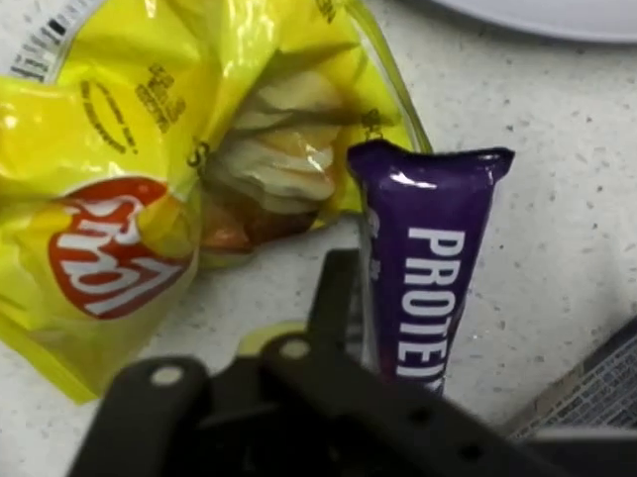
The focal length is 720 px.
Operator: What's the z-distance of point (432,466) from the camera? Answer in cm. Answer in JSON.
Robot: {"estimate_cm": 8.1}
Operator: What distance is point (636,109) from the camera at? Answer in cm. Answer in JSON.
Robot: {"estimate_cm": 21.0}
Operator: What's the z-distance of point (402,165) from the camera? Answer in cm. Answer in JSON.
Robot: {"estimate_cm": 20.3}
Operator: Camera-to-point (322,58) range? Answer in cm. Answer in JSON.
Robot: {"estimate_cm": 19.7}
